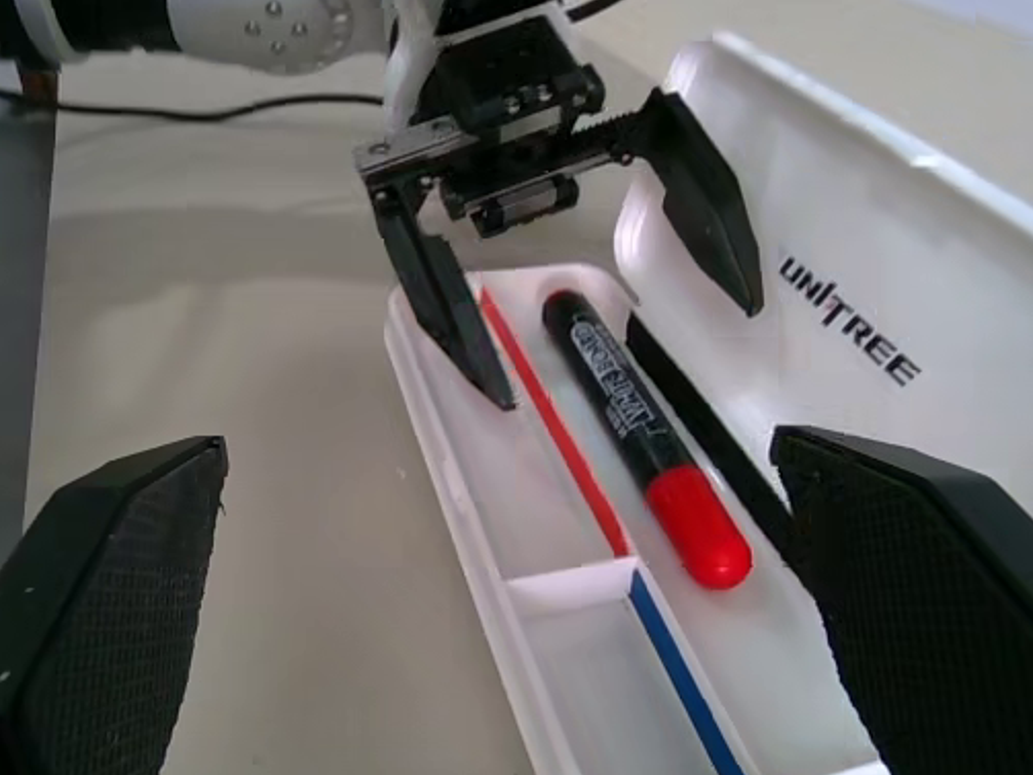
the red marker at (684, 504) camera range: 23.0 cm
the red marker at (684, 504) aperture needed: 1.8 cm
